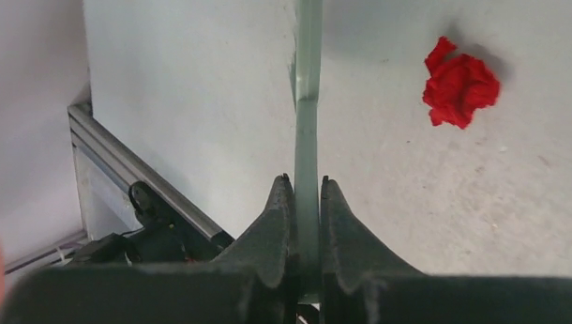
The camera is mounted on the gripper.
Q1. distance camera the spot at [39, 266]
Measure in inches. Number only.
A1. 30.1

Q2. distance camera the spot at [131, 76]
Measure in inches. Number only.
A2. 19.9

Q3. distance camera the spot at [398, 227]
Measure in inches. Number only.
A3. 12.0

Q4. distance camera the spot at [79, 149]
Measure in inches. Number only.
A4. 27.5

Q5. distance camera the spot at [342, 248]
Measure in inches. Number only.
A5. 3.3

